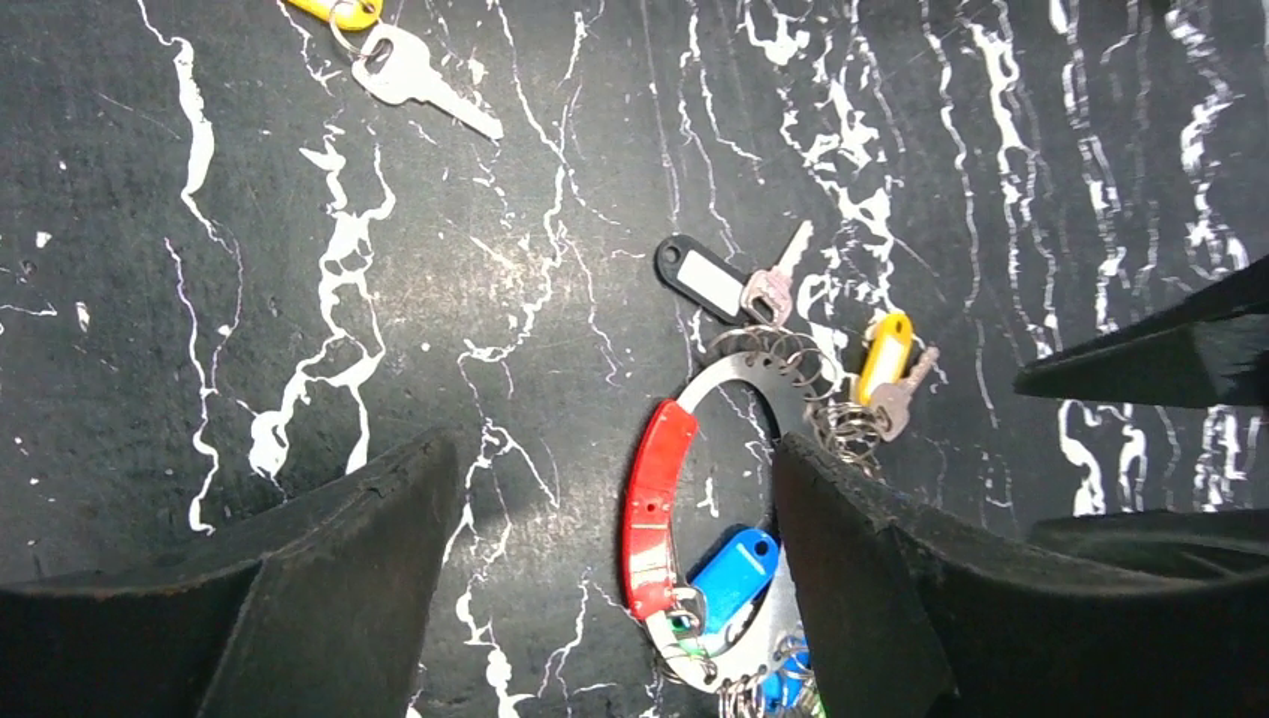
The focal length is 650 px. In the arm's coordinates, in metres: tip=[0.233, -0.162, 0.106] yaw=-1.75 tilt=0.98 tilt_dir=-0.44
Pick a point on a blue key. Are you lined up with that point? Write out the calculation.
Blue key: pixel (738, 572)
Where the gripper would land if it went straight down: (524, 427)
Error right in the picture ≈ 0.084 m
Error up in the picture ≈ -0.057 m
Picture right, in the arm's axes = (cos(yaw), sin(yaw)) = (cos(-1.75), sin(-1.75)) = (-0.178, -0.984)
Picture up, in the arm's axes = (-sin(yaw), cos(yaw)) = (0.984, -0.178)
Move = error right * picture right + error up * picture up = 0.084 * (-0.178, -0.984) + (-0.057) * (0.984, -0.178) = (-0.071, -0.073) m
Goal = tip + move = (0.233, -0.162) + (-0.071, -0.073) = (0.162, -0.235) m
Length of the move = sqrt((-0.071)^2 + (-0.073)^2) = 0.102 m
Lined up (within 0.02 m)? 0.102 >= 0.02, so no
